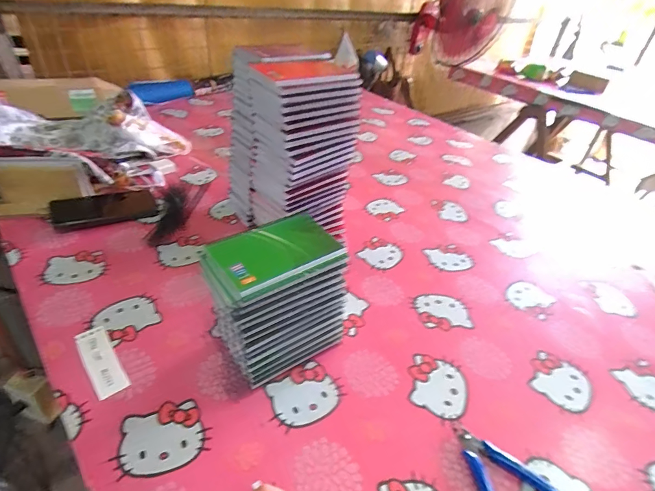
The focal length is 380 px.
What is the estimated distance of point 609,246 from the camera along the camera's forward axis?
2.596 ft

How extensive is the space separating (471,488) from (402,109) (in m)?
1.244

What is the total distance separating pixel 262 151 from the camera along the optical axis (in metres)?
0.559

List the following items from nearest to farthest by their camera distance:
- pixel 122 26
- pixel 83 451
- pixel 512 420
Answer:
pixel 83 451, pixel 512 420, pixel 122 26

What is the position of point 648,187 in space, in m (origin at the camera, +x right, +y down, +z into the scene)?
(1.796, -0.324, 2.121)

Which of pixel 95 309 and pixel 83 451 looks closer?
pixel 83 451

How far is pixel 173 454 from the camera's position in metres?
0.381

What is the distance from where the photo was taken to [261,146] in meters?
0.558

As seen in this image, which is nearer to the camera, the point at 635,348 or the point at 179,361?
the point at 179,361

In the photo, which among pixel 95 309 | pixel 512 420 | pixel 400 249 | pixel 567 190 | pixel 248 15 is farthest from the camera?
pixel 248 15

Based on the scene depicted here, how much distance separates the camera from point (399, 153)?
1.032 metres

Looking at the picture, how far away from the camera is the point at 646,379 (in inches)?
20.00

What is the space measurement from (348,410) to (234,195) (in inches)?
18.41

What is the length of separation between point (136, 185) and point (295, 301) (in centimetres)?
51.8

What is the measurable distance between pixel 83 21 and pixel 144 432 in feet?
3.538

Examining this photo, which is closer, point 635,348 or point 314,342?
point 314,342

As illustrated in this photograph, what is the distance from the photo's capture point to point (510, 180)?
3.279ft

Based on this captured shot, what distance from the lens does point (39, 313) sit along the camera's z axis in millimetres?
496

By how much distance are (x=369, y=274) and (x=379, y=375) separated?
0.191 metres

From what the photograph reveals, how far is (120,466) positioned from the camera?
36.8 cm

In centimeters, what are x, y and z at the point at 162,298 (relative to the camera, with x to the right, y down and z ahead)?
(-23.5, 7.6, 54.0)

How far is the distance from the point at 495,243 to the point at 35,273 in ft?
2.544

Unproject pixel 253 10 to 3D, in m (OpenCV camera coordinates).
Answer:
(-0.260, -0.829, 1.338)
